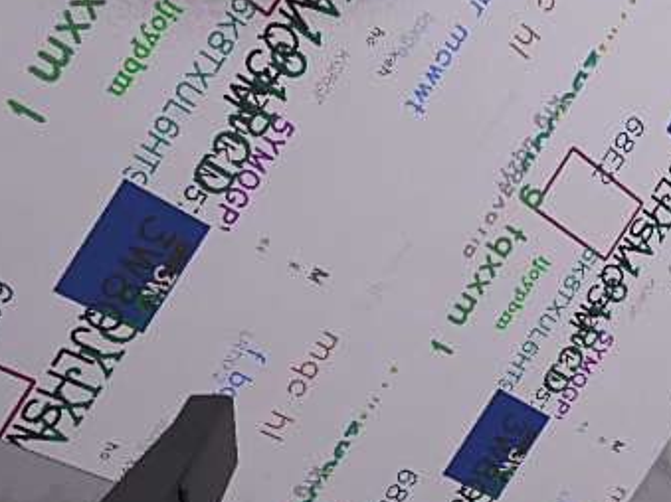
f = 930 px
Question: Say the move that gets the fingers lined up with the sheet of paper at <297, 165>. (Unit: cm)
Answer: left by 4.0, up by 3.1

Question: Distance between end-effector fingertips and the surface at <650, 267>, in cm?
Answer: 15.6

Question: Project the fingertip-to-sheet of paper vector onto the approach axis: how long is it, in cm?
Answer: 9.2

